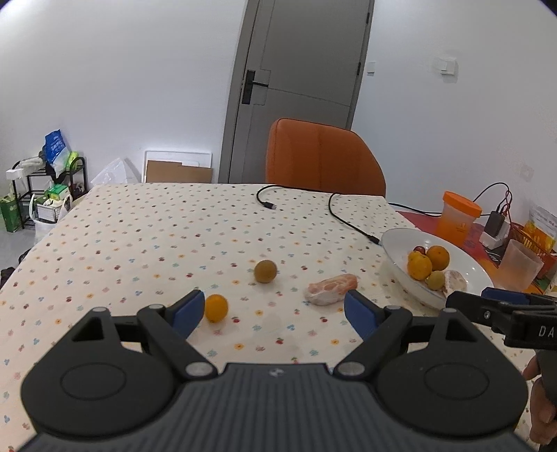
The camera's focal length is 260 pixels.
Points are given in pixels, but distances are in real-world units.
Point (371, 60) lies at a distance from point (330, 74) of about 0.33 meters.
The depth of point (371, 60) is 1.42 meters.
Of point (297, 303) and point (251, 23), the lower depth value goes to point (297, 303).
